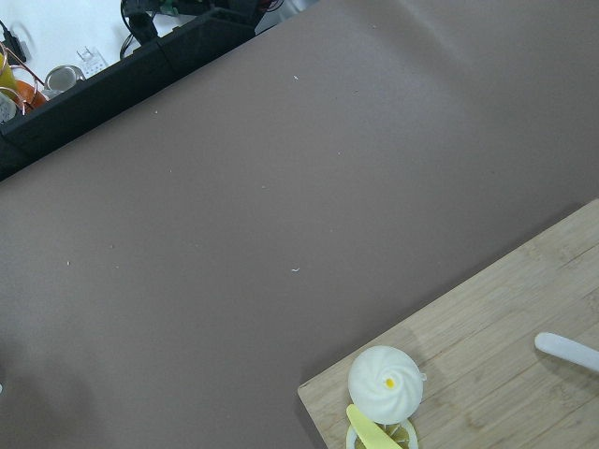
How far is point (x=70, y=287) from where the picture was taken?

approximately 436 millimeters

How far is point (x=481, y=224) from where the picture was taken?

approximately 420 millimeters

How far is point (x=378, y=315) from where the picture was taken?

approximately 402 millimeters

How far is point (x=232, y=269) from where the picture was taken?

approximately 428 millimeters

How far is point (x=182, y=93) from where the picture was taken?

approximately 496 millimeters

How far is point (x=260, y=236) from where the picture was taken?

approximately 436 millimeters

